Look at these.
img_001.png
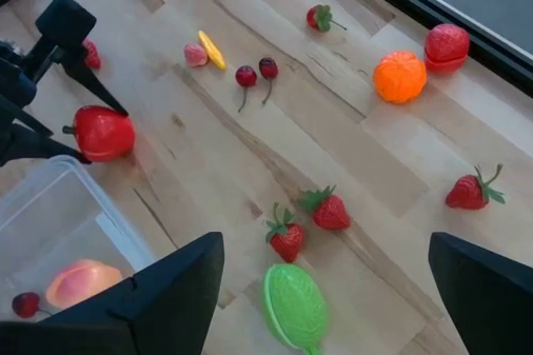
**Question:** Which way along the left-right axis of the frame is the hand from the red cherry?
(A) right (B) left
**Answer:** A

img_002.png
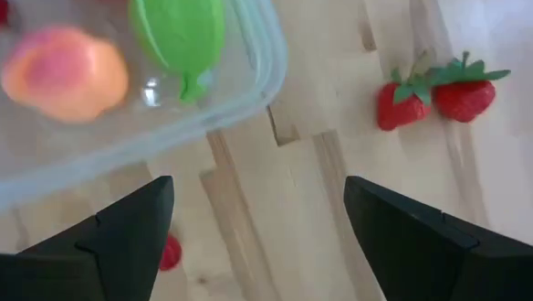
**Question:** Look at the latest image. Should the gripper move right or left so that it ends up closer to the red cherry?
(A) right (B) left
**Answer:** B

